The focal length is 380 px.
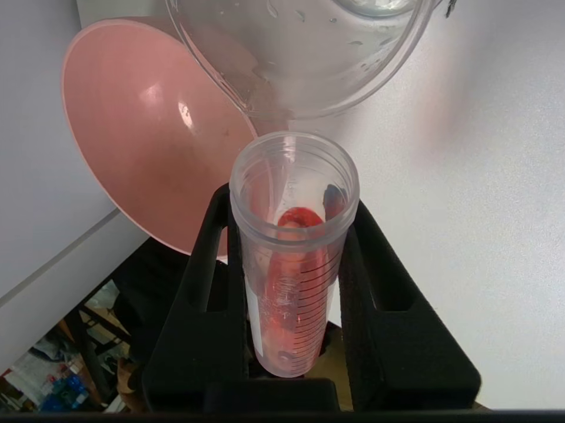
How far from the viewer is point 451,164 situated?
0.728 ft

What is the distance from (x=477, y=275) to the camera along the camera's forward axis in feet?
0.85

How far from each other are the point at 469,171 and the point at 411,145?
0.03m

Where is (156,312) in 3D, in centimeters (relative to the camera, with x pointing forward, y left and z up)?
(91.7, 31.1, -25.0)

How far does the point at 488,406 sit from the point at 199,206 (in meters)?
0.29

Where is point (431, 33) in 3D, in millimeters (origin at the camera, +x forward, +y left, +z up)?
(187, -72, 86)

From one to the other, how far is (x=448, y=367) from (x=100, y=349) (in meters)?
1.57

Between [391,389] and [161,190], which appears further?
[161,190]

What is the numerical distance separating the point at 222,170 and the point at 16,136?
0.521 ft

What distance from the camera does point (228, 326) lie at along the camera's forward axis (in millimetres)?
75

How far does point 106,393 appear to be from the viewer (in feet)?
4.08

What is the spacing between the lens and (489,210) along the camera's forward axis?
228mm

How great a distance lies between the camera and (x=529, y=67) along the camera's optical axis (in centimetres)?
17.8

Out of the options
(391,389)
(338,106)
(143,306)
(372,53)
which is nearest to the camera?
(391,389)

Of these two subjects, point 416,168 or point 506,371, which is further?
point 506,371

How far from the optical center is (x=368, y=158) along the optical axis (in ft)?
0.80

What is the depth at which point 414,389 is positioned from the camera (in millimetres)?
65

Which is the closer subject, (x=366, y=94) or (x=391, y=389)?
(x=391, y=389)

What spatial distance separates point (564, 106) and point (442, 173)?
64 mm

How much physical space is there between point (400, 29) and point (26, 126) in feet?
0.88

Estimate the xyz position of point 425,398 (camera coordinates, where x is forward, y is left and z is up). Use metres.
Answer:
(0.066, -0.024, -0.032)

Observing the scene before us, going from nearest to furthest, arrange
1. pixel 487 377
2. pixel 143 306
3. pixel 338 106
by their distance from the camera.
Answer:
1. pixel 338 106
2. pixel 487 377
3. pixel 143 306

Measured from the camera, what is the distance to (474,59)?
186 millimetres
